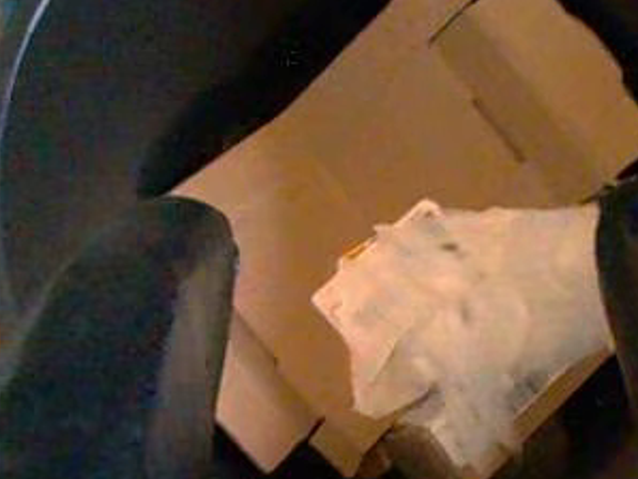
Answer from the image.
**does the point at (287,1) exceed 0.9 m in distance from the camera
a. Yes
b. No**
b. No

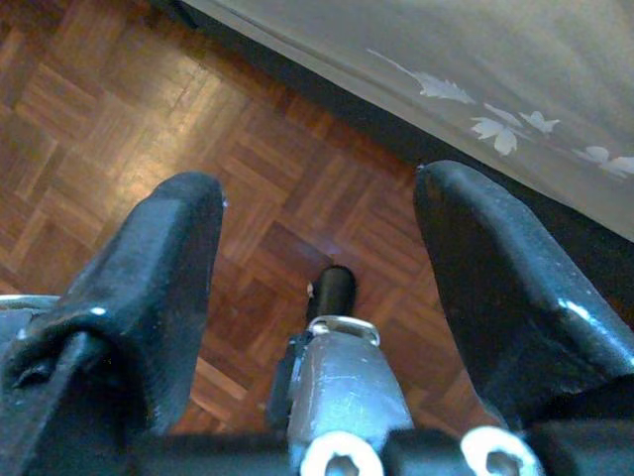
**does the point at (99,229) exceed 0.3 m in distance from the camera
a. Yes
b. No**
a. Yes

